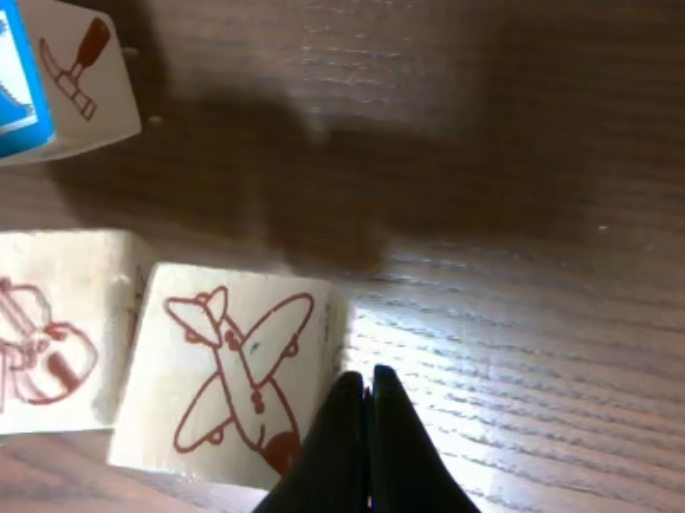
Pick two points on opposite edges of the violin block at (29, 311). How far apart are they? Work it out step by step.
Actual size ≈ 3.0 cm
Endpoints: (28, 231), (31, 431)
Size in pixels = √((31 − 28)² + (431 − 231)²) = 200 px
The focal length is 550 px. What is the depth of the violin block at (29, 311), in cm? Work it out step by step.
Distance = focal length × actual size ÷ size in pixels = 550 × 3.0 ÷ 200 = 8.2 cm
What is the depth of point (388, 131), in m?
0.12
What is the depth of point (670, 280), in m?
0.11
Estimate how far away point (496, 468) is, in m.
0.13
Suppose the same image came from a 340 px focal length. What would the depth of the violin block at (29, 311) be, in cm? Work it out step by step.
Distance = focal length × actual size ÷ size in pixels = 340 × 3.0 ÷ 200 = 5.1 cm
